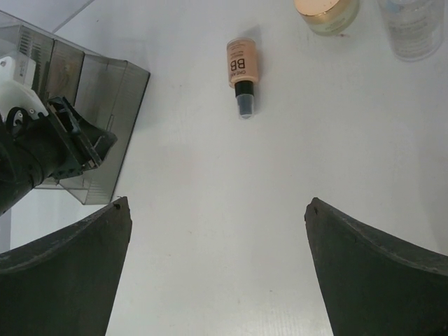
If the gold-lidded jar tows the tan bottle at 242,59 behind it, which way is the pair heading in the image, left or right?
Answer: Right
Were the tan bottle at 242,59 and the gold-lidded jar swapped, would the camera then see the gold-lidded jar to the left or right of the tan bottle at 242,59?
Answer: Left
